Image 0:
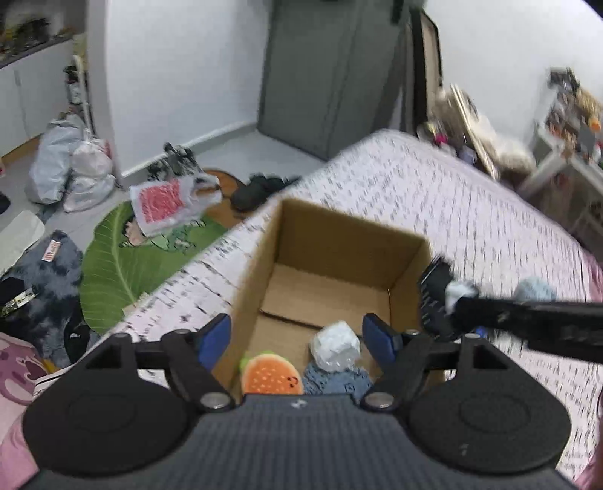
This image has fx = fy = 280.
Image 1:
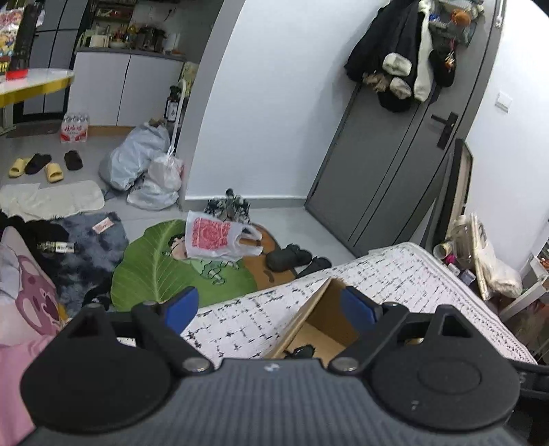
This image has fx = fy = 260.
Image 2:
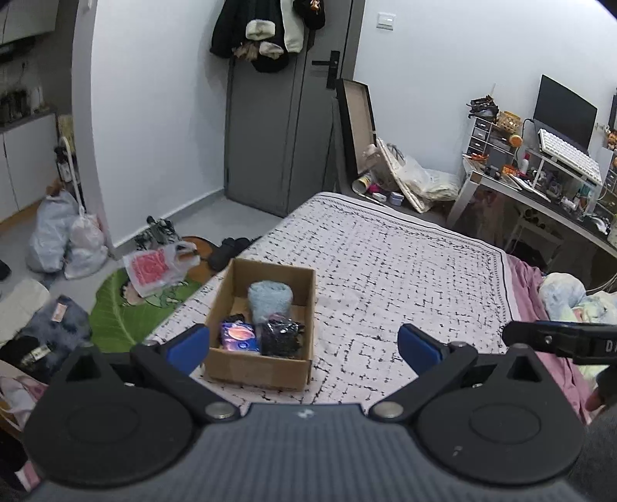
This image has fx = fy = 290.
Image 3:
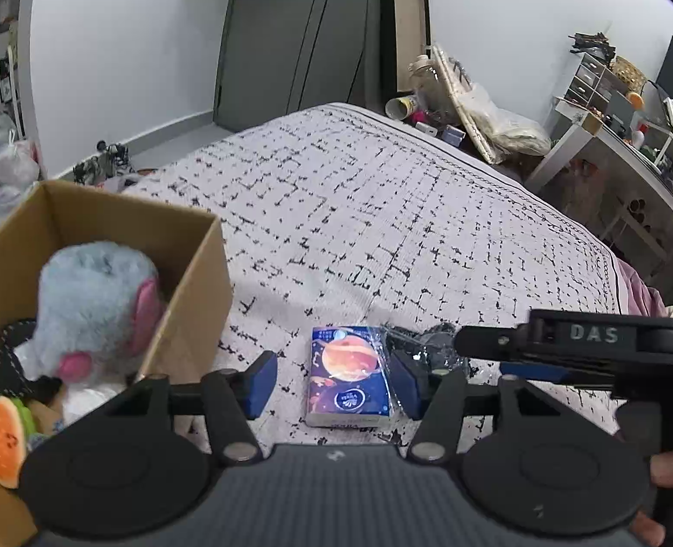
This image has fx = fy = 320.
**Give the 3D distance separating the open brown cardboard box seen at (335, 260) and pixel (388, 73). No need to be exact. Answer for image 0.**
Around 115cm

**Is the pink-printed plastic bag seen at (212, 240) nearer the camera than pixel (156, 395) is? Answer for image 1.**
No

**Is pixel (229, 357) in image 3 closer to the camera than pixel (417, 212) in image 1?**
Yes

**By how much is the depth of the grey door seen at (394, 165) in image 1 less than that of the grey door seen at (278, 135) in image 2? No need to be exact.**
26cm

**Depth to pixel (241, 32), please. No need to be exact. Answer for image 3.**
Around 111cm

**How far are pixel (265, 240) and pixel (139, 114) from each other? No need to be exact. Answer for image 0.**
Around 110cm

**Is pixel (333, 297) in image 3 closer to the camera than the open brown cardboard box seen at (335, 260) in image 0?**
Yes

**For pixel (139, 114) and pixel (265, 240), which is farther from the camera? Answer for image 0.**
Pixel (139, 114)

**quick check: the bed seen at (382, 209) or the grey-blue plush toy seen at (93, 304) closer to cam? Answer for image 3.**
The grey-blue plush toy

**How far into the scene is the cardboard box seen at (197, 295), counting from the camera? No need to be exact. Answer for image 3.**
Around 15cm

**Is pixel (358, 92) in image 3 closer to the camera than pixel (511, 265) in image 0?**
No

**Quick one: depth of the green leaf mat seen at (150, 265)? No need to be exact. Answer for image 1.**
Around 92cm

